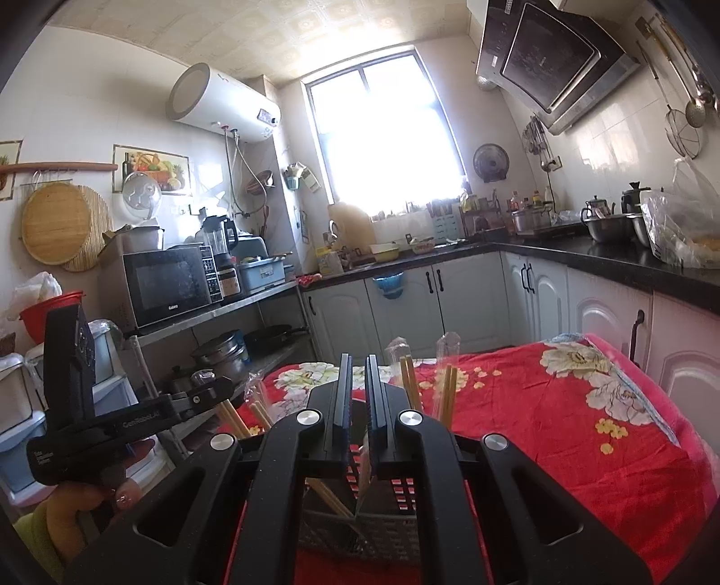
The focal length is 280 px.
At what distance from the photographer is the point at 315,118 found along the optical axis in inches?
86.24

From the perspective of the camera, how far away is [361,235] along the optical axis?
2.13 metres

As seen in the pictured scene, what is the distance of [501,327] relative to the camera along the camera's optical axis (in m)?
1.49

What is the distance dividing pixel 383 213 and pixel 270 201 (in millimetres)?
889

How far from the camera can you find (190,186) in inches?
54.58

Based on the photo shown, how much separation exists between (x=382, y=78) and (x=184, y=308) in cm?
247.5

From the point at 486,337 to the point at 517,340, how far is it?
207 mm

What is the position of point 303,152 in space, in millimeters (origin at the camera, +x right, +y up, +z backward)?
(-477, 1257, -2155)

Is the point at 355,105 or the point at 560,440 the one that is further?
the point at 355,105

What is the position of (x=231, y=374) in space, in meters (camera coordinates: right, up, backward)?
(-0.551, -0.342, -1.080)

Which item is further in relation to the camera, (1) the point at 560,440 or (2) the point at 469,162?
(2) the point at 469,162

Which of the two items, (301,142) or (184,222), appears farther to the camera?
(301,142)

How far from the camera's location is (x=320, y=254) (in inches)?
84.77

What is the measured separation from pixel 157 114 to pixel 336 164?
1538mm

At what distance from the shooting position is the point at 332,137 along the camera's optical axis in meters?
2.18

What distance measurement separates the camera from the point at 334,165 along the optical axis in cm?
221.0

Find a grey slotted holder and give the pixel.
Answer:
(360,536)

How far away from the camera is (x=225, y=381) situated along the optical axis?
0.638ft
